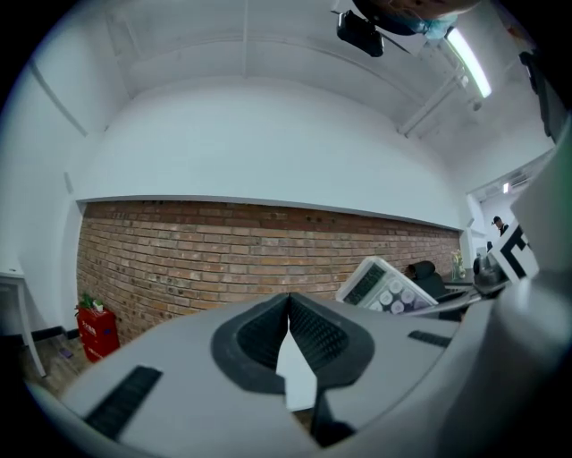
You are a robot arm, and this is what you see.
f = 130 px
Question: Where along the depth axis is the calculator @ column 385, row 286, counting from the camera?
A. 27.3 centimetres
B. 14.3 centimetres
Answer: B

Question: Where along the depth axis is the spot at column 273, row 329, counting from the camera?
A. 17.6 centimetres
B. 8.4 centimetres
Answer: B

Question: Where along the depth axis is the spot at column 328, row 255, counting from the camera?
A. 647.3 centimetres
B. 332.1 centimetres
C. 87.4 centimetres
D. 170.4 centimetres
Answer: C

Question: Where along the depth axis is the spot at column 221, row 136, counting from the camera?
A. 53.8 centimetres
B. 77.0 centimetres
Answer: B

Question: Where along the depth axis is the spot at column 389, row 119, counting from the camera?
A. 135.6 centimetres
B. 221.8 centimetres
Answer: A

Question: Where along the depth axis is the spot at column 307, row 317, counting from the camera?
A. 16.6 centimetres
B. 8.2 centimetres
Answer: B

